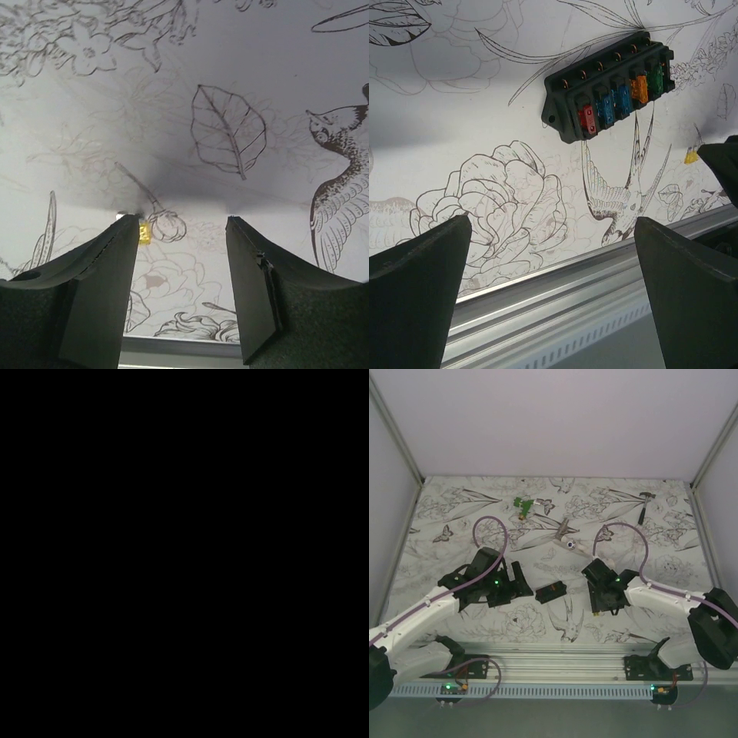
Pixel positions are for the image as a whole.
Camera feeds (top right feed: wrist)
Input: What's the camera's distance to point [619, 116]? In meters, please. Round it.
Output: Approximately 0.21 meters.
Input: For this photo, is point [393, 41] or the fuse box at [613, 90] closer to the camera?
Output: Point [393, 41] is nearer the lens.
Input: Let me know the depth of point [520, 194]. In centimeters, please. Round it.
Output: Roughly 24 centimeters.
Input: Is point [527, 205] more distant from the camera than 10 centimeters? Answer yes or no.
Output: Yes
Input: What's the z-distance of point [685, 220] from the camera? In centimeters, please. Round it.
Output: I'd estimate 40 centimeters.
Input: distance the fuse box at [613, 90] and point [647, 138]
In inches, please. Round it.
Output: Approximately 4 inches.
